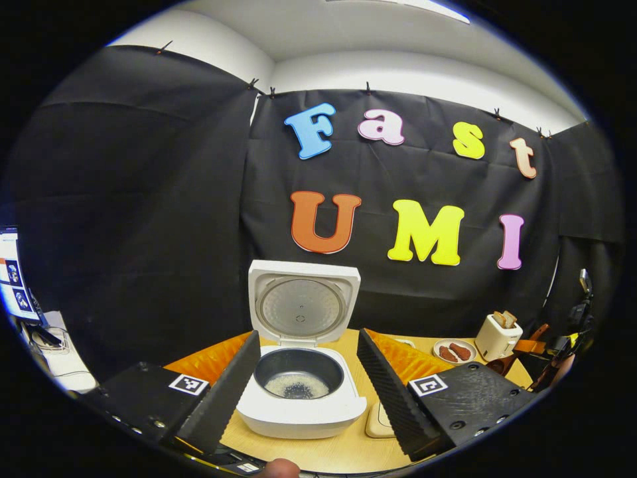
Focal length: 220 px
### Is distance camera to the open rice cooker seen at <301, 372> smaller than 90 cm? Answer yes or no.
yes

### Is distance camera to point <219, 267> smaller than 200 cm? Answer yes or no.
yes

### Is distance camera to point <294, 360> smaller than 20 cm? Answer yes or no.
no

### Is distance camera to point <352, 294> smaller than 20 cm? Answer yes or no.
no

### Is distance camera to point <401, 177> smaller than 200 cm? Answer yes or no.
yes

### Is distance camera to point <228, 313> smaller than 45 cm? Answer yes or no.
no

